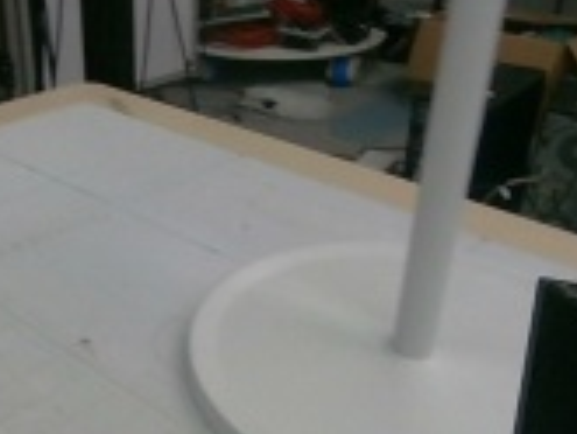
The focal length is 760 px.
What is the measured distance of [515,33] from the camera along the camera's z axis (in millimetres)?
2818

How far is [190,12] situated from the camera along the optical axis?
2.83 m

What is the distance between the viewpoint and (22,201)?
506 millimetres

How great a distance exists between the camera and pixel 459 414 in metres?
0.33

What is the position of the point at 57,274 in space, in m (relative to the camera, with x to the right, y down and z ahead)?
(-0.133, 0.033, 0.423)

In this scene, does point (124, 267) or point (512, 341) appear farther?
point (124, 267)

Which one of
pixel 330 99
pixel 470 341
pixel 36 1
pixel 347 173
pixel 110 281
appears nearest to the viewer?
pixel 470 341

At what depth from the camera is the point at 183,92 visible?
3.01m

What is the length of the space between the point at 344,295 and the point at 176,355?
0.317ft

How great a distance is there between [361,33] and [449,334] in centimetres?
314.4

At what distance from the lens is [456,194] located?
12.79 inches

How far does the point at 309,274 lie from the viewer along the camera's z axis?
42.3cm

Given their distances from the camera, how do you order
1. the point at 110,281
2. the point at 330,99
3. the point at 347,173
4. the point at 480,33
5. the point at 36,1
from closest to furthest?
the point at 480,33
the point at 110,281
the point at 347,173
the point at 36,1
the point at 330,99

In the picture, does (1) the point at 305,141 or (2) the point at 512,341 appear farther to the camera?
(1) the point at 305,141

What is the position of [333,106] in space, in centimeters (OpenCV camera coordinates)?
(15.6, -40.7, 297.9)

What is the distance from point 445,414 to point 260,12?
305.8cm

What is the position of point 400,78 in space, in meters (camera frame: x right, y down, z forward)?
(0.442, -0.562, 3.330)

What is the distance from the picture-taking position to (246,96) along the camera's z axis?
303.7cm

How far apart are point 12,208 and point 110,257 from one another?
0.321 feet

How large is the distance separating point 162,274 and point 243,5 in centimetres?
309.1

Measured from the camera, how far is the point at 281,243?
47.4 centimetres

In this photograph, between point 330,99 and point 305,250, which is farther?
point 330,99

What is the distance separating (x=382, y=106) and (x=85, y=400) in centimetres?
275.7
